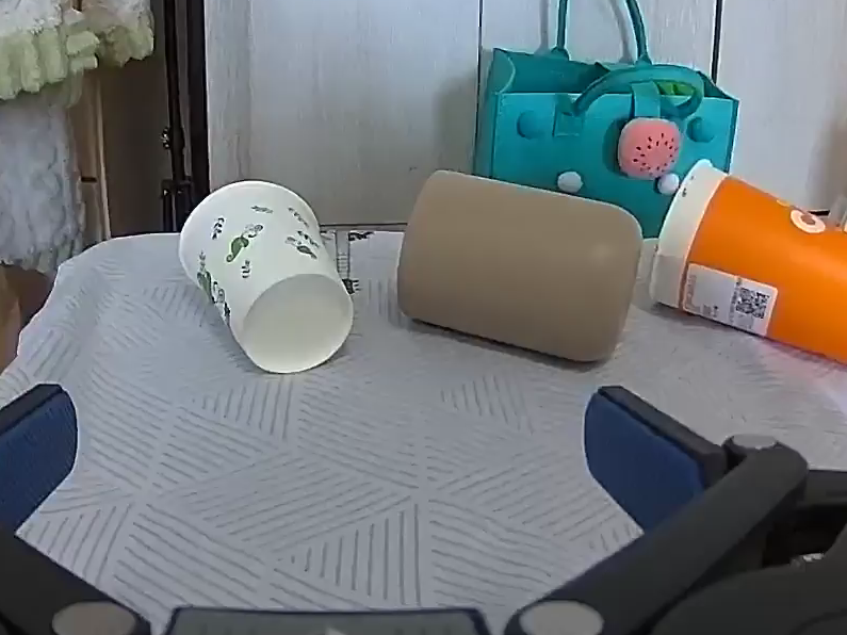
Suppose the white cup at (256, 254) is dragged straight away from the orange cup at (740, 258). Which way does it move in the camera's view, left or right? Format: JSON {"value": "left"}
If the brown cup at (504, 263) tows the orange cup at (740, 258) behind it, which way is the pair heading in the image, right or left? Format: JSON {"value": "left"}
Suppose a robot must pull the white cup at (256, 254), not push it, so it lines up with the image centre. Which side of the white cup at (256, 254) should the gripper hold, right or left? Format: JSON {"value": "right"}
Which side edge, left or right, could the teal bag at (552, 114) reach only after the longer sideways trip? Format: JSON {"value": "left"}
